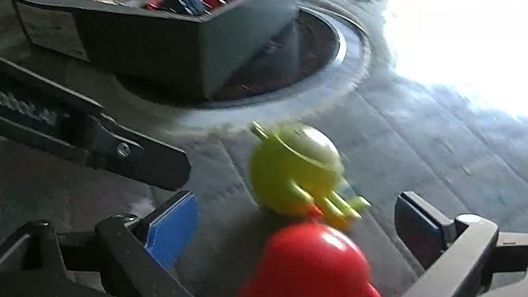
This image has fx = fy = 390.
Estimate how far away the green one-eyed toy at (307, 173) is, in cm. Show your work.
Physical size ~ 4.6 cm
Edge pixels: (296, 216), (319, 130)
Size in the image = sqrt((319 - 296)**2 + (216 - 130)**2) = 89 px
Depth = focal length * physical size / size in the image = 390 * 4.6 / 89 = 20.2 cm
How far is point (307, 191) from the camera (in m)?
0.188
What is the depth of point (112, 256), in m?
0.072
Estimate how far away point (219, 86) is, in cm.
32.7
